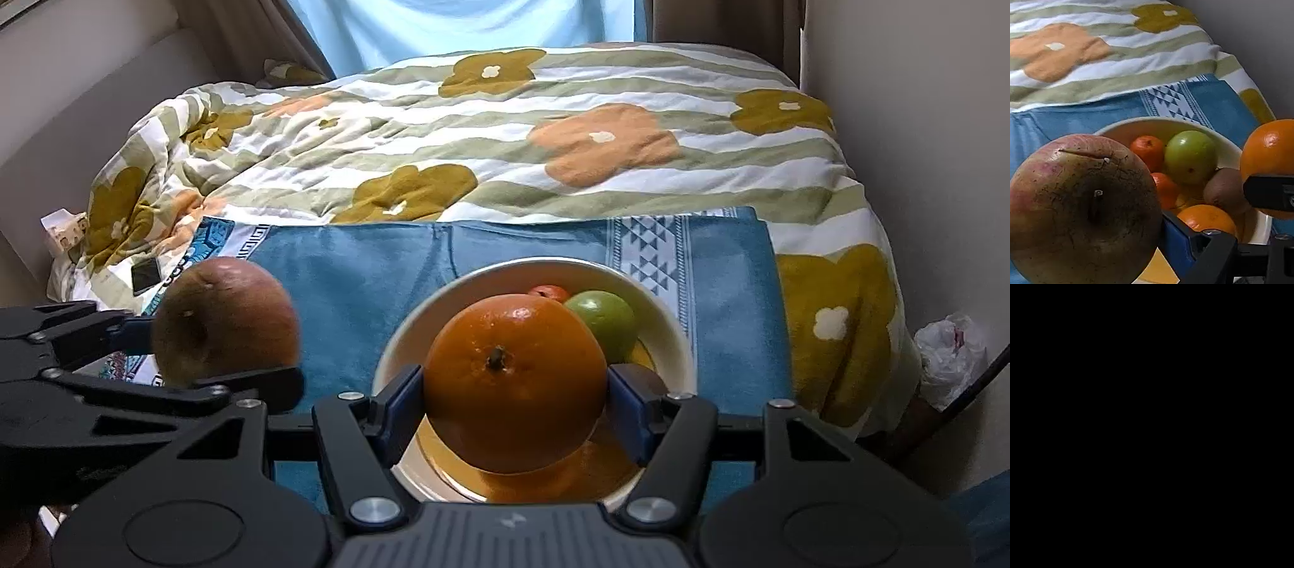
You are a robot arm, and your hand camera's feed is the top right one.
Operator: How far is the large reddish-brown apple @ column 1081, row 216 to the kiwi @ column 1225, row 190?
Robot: approx. 20.6 centimetres
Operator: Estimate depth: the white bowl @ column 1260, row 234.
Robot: approx. 28.5 centimetres
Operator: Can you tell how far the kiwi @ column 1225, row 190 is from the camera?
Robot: approx. 29.3 centimetres
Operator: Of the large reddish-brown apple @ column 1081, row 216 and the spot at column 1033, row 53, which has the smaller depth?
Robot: the large reddish-brown apple @ column 1081, row 216
